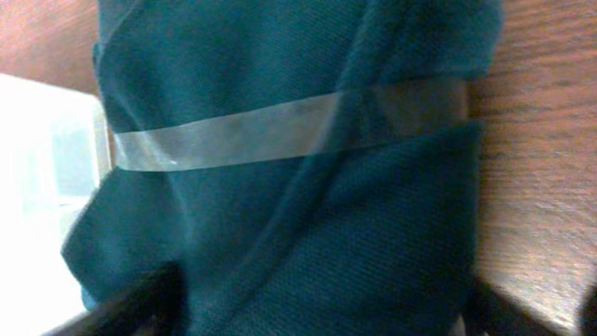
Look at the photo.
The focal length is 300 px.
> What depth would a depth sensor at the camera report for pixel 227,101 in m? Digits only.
0.075
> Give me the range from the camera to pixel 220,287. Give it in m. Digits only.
0.073
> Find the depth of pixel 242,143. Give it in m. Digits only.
0.074
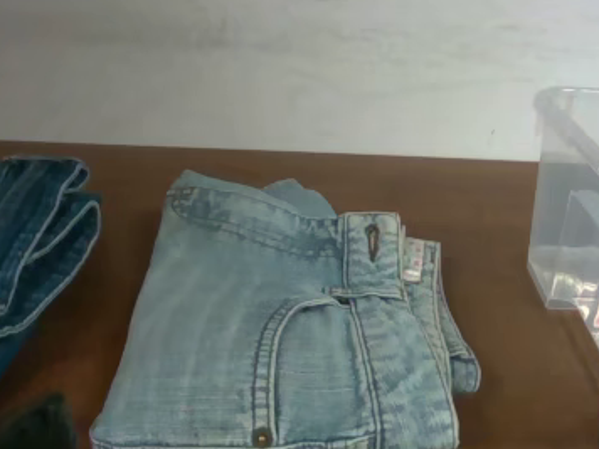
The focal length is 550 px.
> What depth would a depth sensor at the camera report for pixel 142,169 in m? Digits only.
0.604
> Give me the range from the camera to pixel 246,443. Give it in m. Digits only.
0.253
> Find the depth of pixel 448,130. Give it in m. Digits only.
0.606
